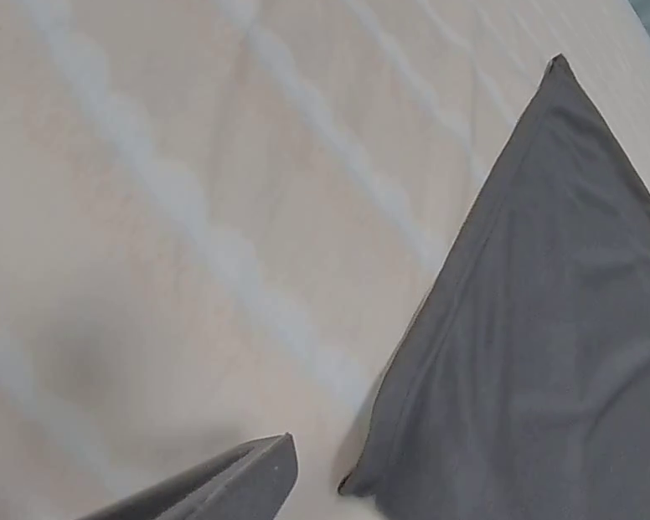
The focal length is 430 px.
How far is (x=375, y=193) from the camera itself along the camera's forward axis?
7.90 inches

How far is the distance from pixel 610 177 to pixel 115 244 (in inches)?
15.77

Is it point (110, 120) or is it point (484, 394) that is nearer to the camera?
point (110, 120)

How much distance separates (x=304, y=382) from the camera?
16.0 centimetres

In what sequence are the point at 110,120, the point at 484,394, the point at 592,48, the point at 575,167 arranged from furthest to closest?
the point at 592,48 > the point at 575,167 > the point at 484,394 > the point at 110,120

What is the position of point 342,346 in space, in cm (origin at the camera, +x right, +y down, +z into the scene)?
(0.6, 3.3, 17.1)

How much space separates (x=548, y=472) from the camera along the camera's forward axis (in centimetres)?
19.1

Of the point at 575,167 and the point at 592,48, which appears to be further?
the point at 592,48

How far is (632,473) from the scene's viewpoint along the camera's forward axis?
8.98 inches

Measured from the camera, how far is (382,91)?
224 millimetres

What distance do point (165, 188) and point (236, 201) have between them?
0.026 m

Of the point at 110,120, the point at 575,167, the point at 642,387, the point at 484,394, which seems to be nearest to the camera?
the point at 110,120

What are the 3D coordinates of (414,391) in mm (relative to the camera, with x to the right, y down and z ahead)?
(34, 54, 175)

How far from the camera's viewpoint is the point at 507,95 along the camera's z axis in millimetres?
296

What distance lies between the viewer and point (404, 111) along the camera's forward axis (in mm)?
228

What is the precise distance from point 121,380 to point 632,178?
477 mm

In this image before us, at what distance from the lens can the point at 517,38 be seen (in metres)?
0.343

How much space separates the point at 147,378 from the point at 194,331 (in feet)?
0.069

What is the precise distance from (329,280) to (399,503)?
90 millimetres

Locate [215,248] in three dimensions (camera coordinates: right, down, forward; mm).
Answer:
(-38, -4, 158)

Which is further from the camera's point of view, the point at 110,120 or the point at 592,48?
the point at 592,48

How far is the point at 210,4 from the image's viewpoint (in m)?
0.183

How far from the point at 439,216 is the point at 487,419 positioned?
0.103m
